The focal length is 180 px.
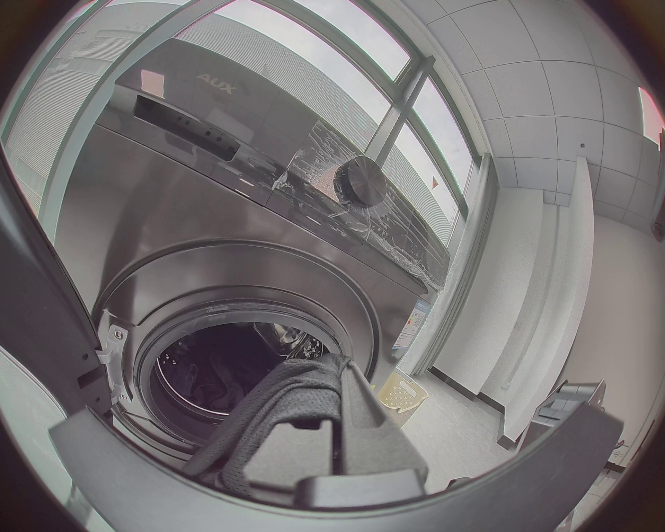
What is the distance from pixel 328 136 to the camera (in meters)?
0.169

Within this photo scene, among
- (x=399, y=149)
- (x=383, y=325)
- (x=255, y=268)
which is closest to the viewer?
(x=255, y=268)

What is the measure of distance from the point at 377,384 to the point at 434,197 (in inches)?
69.42

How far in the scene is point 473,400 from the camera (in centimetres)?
140.8

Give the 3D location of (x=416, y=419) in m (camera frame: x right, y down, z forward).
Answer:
(0.586, 1.069, 0.926)

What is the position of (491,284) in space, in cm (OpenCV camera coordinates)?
(197.9, 23.5, 175.6)

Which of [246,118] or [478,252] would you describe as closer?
[246,118]

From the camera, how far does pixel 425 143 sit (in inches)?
48.56

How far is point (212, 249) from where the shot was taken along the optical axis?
149mm

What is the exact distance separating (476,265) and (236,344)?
249.6cm

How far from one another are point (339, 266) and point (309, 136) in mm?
147

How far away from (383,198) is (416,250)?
4.57 inches

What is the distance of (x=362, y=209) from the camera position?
0.660ft

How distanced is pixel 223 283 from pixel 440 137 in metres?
2.092

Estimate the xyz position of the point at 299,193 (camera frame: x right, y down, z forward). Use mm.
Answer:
(-31, -69, 165)

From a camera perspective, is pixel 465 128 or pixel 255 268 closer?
pixel 255 268

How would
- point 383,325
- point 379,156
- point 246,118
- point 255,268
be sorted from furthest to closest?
point 379,156 > point 383,325 > point 255,268 > point 246,118

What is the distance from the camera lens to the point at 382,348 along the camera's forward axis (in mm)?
308

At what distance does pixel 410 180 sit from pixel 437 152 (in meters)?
0.471

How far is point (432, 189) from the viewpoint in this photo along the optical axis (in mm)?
1494

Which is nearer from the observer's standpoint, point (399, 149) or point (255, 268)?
point (255, 268)

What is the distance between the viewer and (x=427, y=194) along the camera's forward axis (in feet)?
4.824

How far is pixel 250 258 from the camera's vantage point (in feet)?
0.557
